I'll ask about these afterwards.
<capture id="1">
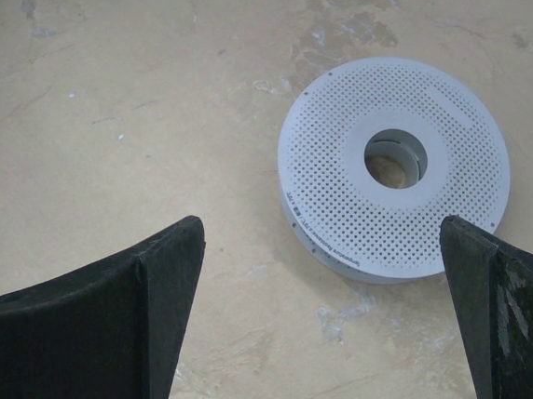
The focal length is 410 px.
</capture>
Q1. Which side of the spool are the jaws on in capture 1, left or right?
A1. Left.

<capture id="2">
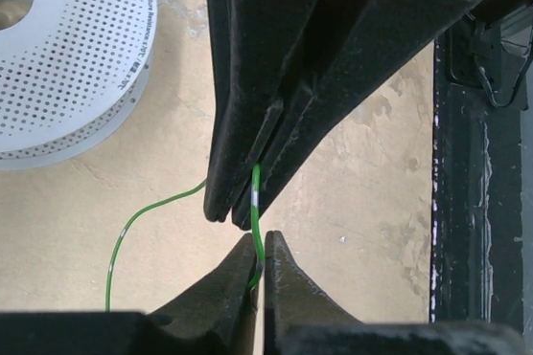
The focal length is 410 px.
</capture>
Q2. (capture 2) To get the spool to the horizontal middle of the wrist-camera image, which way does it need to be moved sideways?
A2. Right.

